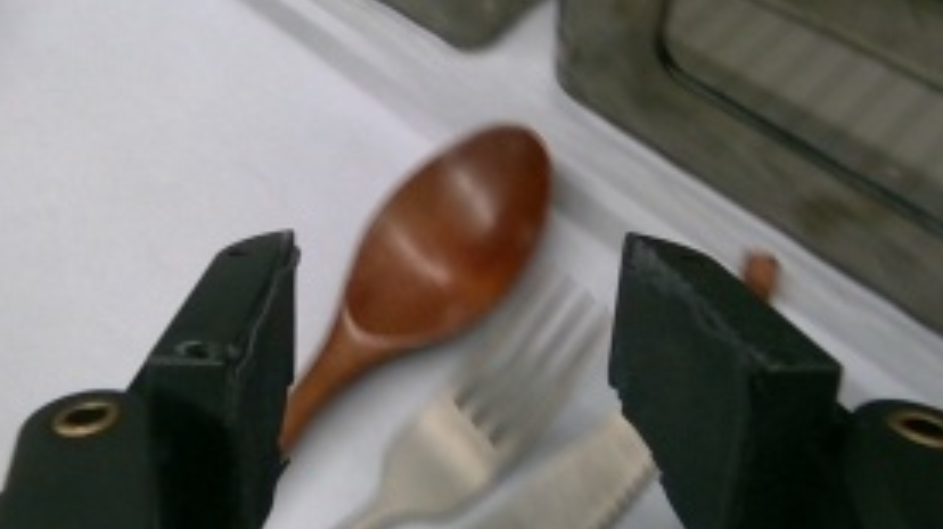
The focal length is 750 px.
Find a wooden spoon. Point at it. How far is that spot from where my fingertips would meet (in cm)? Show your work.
Where the fingertips would meet: pixel (440, 276), depth ≈ 11.2 cm
Wooden spoon: pixel (456, 230), depth ≈ 18.1 cm
Ahead = object depth - fingertip depth = 18.1 - 11.2 = 6.9 cm
Right of the fingertips ≈ 0.9 cm
Down from the fingertips ≈ -0.7 cm
Straight-line distance = √(ahead² + right² + down²) = √(6.9² + 0.9² + (-0.7)²) = 7.0 cm
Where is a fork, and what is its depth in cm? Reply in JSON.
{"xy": [480, 424], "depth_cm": 16.9}
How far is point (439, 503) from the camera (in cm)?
16.3
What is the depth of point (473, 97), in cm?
22.1
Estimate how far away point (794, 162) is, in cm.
16.1
